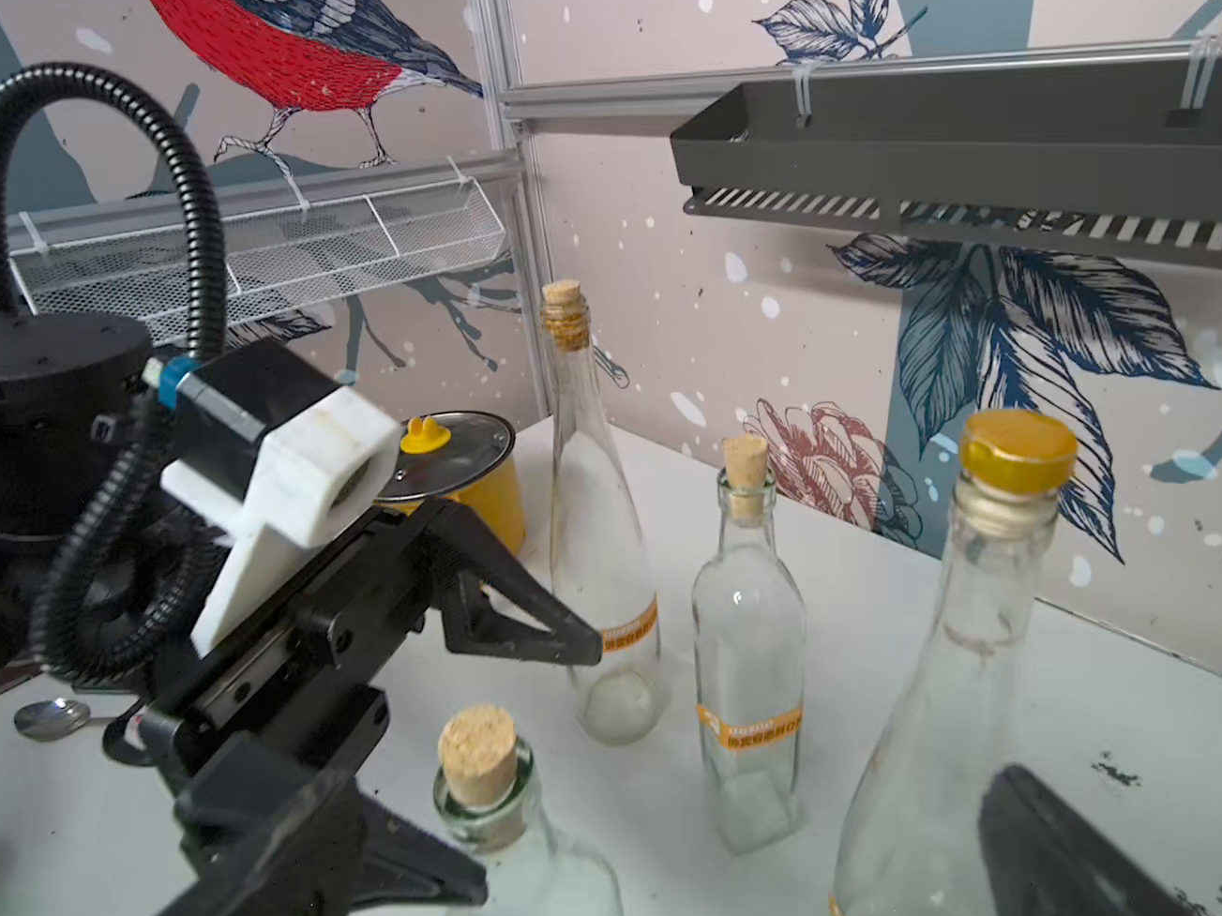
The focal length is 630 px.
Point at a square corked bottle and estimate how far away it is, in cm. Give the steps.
Position in the image: (753, 623)
Endpoints: (694, 647), (806, 641)
Apparent size = √((806 − 694)² + (647 − 641)²) = 112 px
Actual size ≈ 6.2 cm
Depth = focal length × actual size ÷ apparent size = 630 × 6.2 ÷ 112 = 34.9 cm
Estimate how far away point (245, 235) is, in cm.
65.1
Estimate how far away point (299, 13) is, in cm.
67.1
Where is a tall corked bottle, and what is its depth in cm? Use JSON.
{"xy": [597, 516], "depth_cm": 40.9}
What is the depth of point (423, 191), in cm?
76.4
